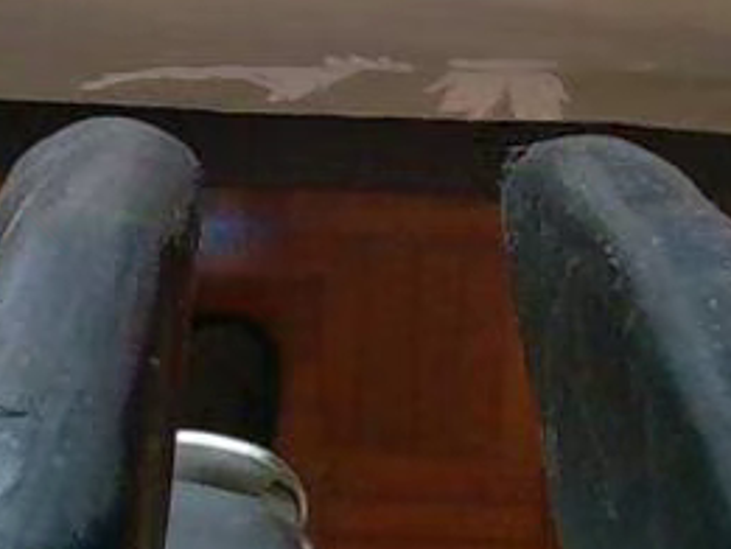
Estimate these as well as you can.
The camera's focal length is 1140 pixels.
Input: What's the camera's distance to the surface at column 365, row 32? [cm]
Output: 28.2
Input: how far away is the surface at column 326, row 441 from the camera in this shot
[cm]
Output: 70.3
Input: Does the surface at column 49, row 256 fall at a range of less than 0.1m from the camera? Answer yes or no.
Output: yes
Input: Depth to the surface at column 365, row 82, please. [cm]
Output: 31.2
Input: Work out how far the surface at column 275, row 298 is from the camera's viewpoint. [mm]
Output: 684
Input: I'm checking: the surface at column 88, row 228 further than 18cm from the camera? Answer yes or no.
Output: no
